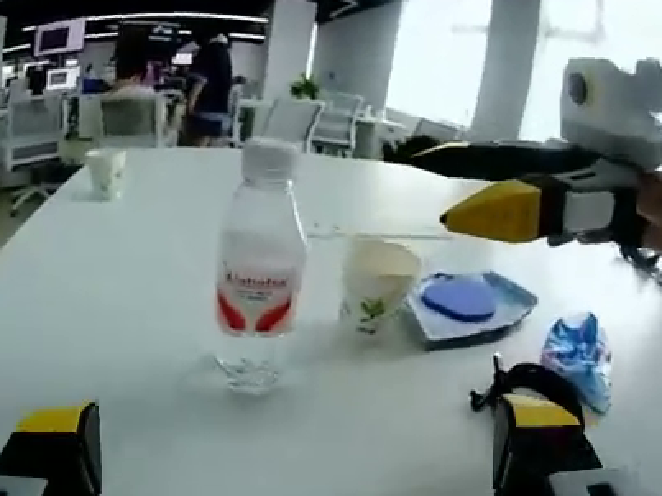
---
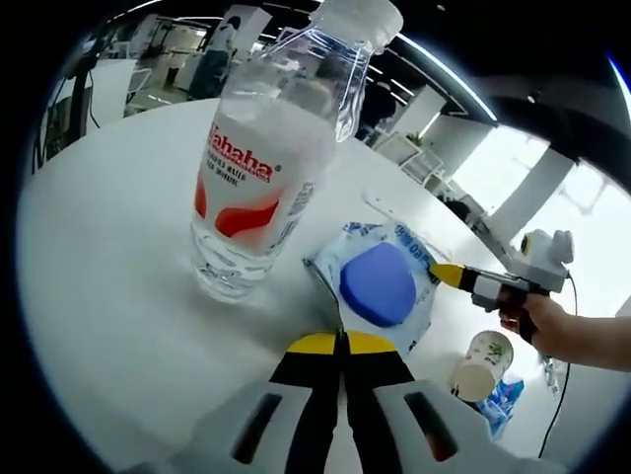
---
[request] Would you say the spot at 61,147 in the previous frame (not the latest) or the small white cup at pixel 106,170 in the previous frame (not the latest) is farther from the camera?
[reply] The spot at 61,147 in the previous frame (not the latest)
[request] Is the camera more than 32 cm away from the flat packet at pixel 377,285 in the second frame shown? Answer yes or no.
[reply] No
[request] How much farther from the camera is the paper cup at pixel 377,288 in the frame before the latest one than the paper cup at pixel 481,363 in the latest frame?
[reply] 14.9 cm
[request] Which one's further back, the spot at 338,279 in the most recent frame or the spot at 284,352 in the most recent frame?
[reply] The spot at 338,279 in the most recent frame
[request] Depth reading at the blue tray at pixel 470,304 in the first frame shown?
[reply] 38.9 cm
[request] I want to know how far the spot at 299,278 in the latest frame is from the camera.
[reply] 17.1 cm
